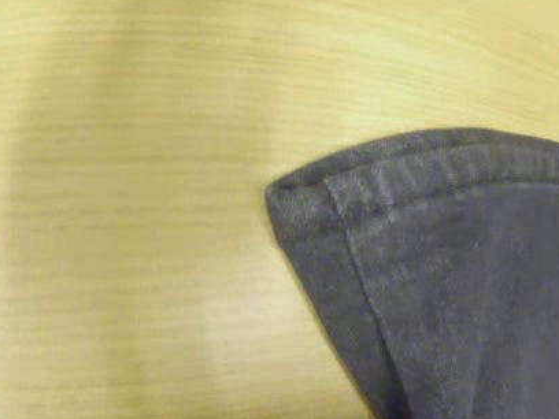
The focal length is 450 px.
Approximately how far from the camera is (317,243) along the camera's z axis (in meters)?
0.14

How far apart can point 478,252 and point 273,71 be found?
10.6 centimetres

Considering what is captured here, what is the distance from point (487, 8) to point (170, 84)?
0.16 meters

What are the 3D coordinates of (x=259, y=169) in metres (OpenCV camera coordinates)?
(-0.007, -0.015, 0.141)

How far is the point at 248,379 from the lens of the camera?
0.13 metres

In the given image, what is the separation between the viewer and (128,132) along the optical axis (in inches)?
5.17

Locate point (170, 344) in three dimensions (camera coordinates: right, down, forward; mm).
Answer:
(-35, 43, 123)

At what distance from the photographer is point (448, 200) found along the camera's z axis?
0.15 m

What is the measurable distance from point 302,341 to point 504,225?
0.307 ft

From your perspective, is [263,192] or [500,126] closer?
[263,192]

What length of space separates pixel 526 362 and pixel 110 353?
0.16 meters

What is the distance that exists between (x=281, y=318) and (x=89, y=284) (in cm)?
6.1

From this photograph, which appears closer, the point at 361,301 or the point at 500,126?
the point at 361,301

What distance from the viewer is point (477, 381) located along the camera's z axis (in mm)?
140

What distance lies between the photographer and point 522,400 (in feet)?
0.48

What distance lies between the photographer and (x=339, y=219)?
0.14m

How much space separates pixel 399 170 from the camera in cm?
14.5

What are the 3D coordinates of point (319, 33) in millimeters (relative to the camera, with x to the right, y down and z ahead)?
(10, -75, 155)

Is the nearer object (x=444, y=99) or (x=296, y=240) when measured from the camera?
(x=296, y=240)

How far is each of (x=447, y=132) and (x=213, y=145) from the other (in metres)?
0.09

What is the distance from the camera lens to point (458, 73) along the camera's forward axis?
0.562 ft
